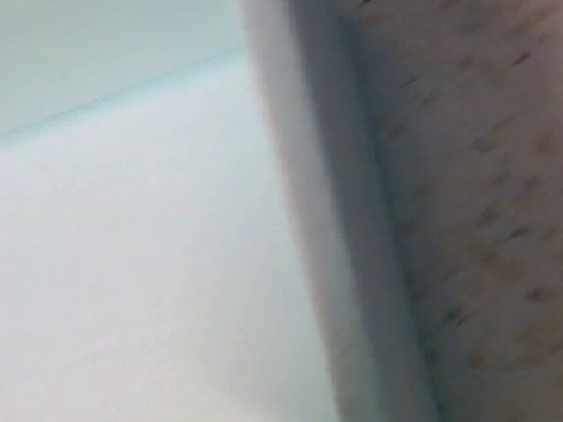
the surface at column 556, row 317 → the surface at column 479, row 293 length	0.013 meters
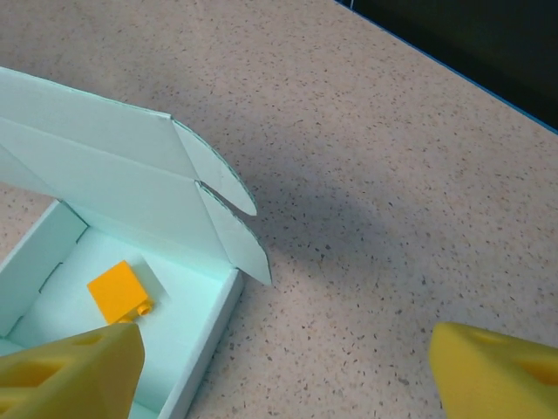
the surface at column 173, row 233 → the surface at column 525, row 365 length	0.192 meters
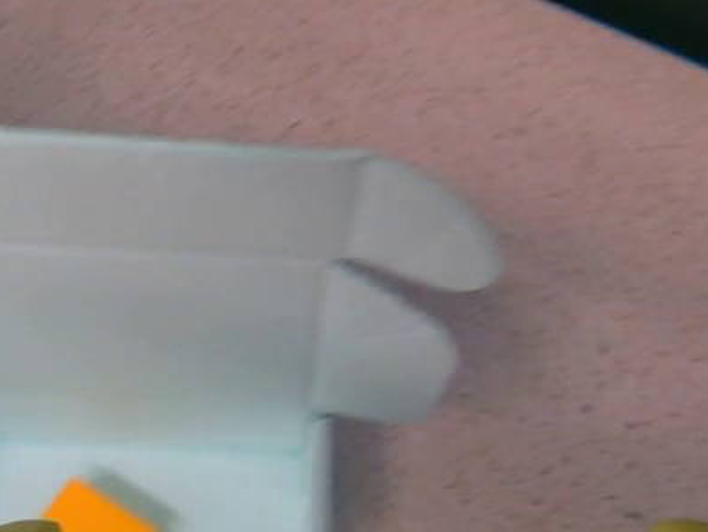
the surface at column 148, row 40 → the surface at column 555, row 368 length	0.281 meters
